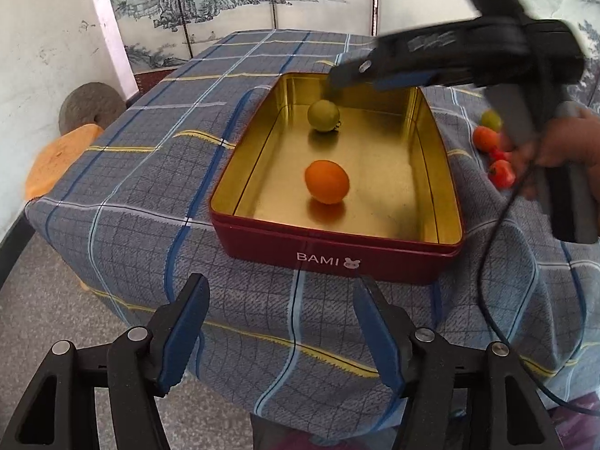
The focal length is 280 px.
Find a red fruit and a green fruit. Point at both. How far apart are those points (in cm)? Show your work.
Red fruit: pixel (501, 175), depth ≈ 21.9 cm
Green fruit: pixel (322, 114), depth ≈ 29.1 cm
Difference in the image plane ≈ 19.4 cm
Depth difference = 29.1 - 21.9 = 7.2 cm
Straight-line distance = √(difference in the image plane² + depth difference²) = √(19.4² + 7.2²) = 20.7 cm
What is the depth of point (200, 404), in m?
0.61
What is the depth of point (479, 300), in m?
0.14
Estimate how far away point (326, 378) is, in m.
0.17
